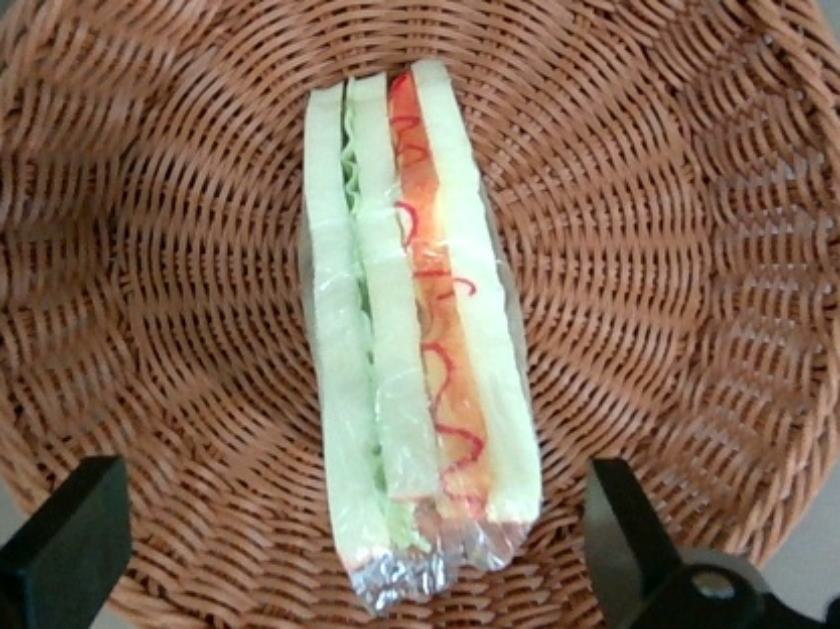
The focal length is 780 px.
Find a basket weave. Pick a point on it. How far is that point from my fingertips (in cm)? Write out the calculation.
Where the fingertips would meet: at (364, 474), depth ~ 16.3 cm
Basket weave: at (669, 123), depth ~ 27.7 cm
Forward = object depth - fingertip depth = 27.7 - 16.3 = 11.4 cm
Right of the fingertips ~ 10.0 cm
Down from the fingertips ~ -8.8 cm
Straight-line distance = sqrt(forward**2 + right**2 + down**2) = sqrt(11.4**2 + 10.0**2 + (-8.8)**2) = 17.5 cm
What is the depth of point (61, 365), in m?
0.264
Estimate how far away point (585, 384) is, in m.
0.286
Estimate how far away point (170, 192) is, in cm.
27.9
